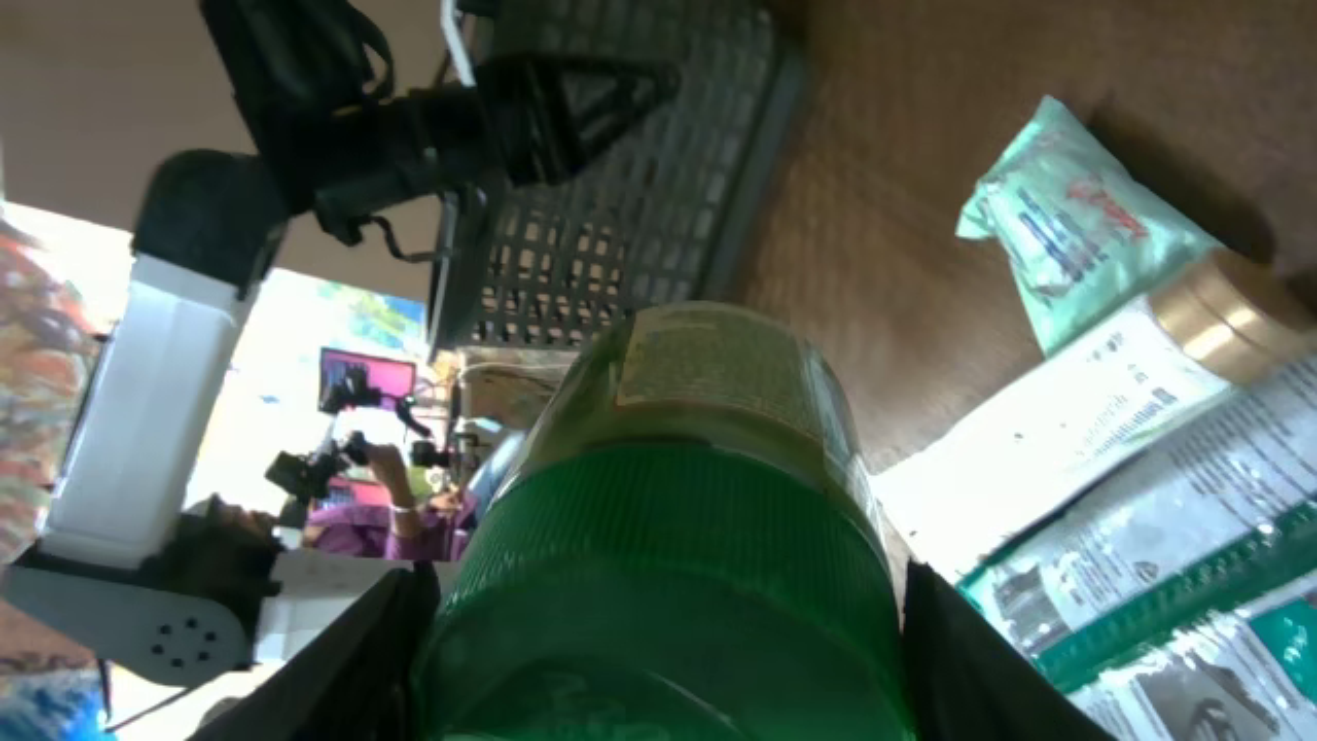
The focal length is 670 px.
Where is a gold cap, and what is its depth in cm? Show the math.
Pixel: (1231, 318)
Edge pixels: (1194, 358), (1276, 280)
Apparent size = √((1276 - 1194)² + (358 - 280)²) = 113 px
True size ≈ 4.2 cm
Distance from the camera = focal length · true size / apparent size = 670 · 4.2 / 113 = 24.9 cm
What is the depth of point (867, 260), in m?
0.496
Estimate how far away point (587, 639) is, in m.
0.075
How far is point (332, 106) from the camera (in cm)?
36.4
